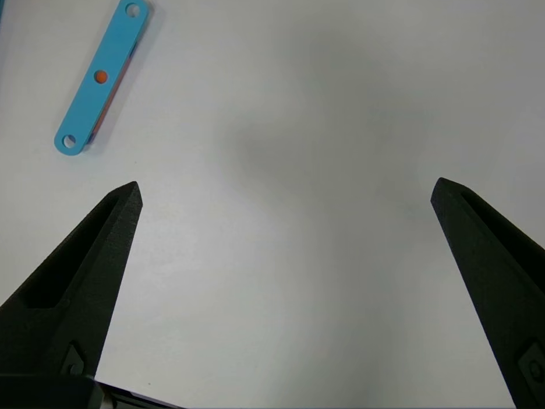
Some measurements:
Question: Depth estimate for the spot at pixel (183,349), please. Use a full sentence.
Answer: Relative to the camera, the spot at pixel (183,349) sits at a depth of 11.7 in.

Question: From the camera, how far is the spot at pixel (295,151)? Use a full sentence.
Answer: From the lens, the spot at pixel (295,151) is about 11.4 in away.

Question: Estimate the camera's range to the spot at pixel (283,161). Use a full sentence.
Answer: The range from the camera to the spot at pixel (283,161) is 11.4 in.

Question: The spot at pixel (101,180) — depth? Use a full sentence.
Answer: Seen from the camera, the spot at pixel (101,180) lies at a depth of 10.9 in.

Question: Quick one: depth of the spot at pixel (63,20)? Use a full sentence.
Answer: The camera sees the spot at pixel (63,20) at a depth of 10.4 in.

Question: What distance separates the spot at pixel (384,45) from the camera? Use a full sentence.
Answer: The spot at pixel (384,45) is at a depth of 11.3 in.

